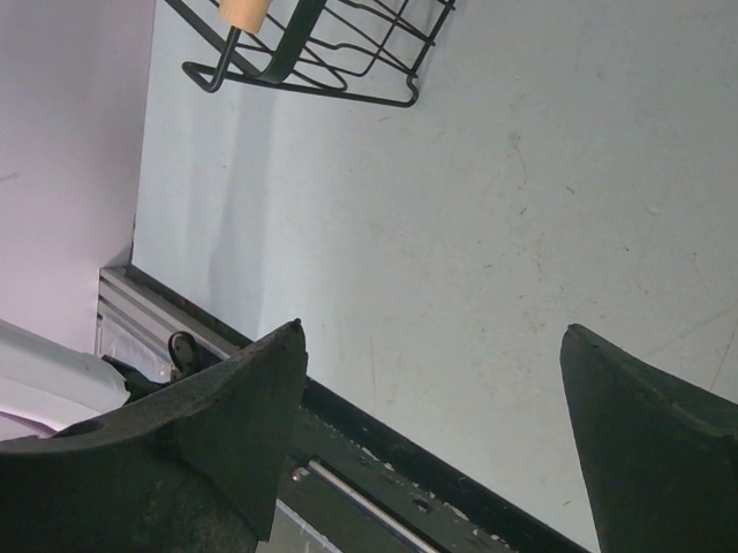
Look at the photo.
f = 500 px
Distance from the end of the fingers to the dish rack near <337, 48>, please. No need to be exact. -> 37 cm
